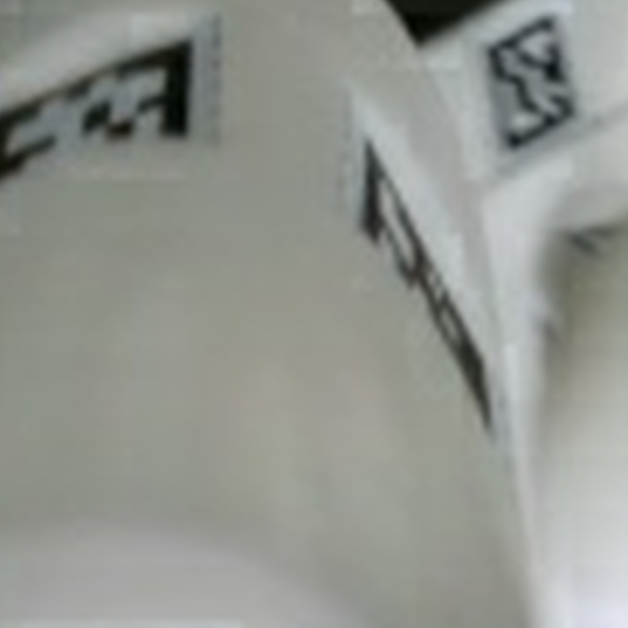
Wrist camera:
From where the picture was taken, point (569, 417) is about 18.9 centimeters away.
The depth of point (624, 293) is 18.5 centimeters.
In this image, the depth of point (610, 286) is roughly 18.7 centimeters.
